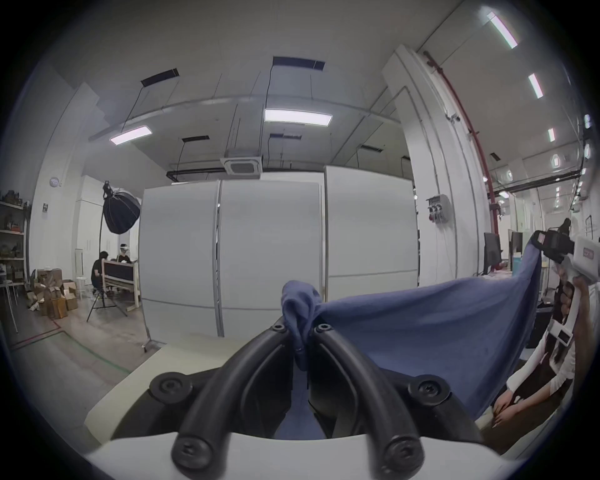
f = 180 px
depth at the surface at (208,313) = 1.48 m
d_depth(the surface at (217,282), the surface at (342,346)) = 1.45 m
the surface at (171,312) distance to camera = 1.42 m
